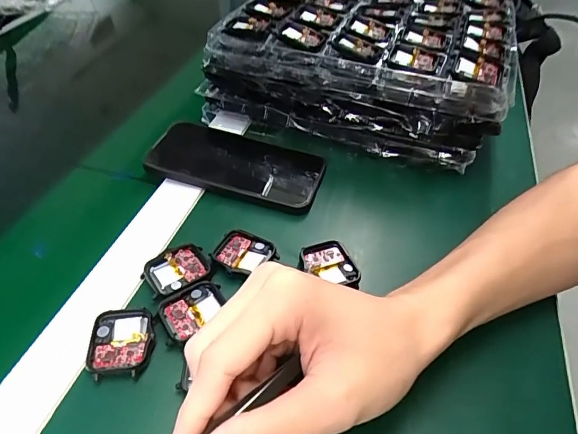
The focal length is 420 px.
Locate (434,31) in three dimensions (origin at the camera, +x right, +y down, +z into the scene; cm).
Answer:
(14.5, -18.5, 42.2)

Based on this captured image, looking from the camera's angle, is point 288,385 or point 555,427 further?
point 555,427

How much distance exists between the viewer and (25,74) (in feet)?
2.183

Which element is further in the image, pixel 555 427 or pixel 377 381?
pixel 555 427

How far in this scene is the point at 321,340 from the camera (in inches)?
7.90

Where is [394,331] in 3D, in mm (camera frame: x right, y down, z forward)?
(54, 59, 219)

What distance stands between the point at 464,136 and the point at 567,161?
174.1cm

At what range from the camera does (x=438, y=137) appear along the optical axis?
1.235 ft

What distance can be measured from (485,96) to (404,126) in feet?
0.229

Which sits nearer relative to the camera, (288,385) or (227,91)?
(288,385)

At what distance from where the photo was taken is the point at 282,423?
180mm

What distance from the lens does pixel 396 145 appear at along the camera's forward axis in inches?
15.93

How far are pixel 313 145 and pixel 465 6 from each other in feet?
0.775

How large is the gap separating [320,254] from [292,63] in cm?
18.7

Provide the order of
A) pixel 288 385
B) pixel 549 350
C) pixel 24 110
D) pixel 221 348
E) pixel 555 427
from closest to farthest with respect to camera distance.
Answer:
pixel 221 348
pixel 288 385
pixel 555 427
pixel 549 350
pixel 24 110

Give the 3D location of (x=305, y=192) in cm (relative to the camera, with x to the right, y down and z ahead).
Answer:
(2.0, -2.8, 49.6)

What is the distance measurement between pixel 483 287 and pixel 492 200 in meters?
0.250

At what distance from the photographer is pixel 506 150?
0.429m

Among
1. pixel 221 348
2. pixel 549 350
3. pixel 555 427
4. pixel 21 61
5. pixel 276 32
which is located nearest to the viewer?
pixel 221 348

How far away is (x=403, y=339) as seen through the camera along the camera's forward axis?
8.54 inches

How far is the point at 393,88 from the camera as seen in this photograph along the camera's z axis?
1.214ft

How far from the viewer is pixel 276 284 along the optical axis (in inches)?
8.05

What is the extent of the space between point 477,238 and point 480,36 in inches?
9.29
